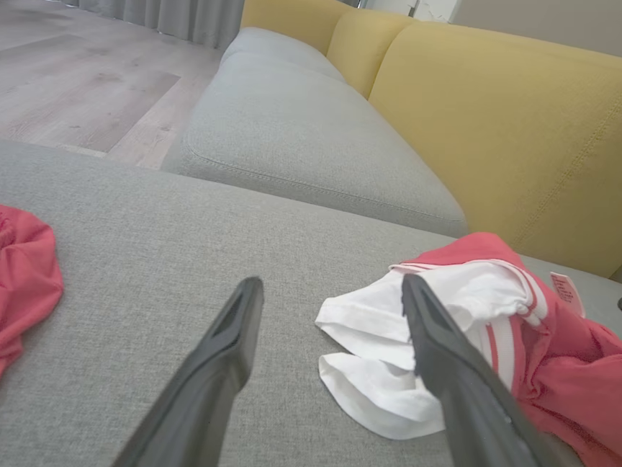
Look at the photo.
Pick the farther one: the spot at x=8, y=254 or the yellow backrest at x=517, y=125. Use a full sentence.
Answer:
Between the spot at x=8, y=254 and the yellow backrest at x=517, y=125, the one lying at greater depth is the yellow backrest at x=517, y=125.
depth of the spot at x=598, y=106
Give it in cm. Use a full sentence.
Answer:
The depth at the spot at x=598, y=106 is 54.0 cm.
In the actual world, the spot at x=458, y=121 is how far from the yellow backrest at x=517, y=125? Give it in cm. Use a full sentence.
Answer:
The vector from the spot at x=458, y=121 to the yellow backrest at x=517, y=125 has a length of 20.3 cm.
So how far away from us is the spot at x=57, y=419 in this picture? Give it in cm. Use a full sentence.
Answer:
The spot at x=57, y=419 sits 15.3 cm from the camera.
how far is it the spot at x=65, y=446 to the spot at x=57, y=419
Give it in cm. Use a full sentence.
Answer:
As the crow flies, the spot at x=65, y=446 to the spot at x=57, y=419 is 1.4 cm.
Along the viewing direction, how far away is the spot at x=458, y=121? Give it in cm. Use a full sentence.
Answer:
From the viewpoint of this photo, the spot at x=458, y=121 is 85.9 cm away.
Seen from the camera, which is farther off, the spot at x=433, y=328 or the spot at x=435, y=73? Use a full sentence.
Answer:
Comparing how far the spot at x=433, y=328 and the spot at x=435, y=73 are from the camera, the farther is the spot at x=435, y=73.
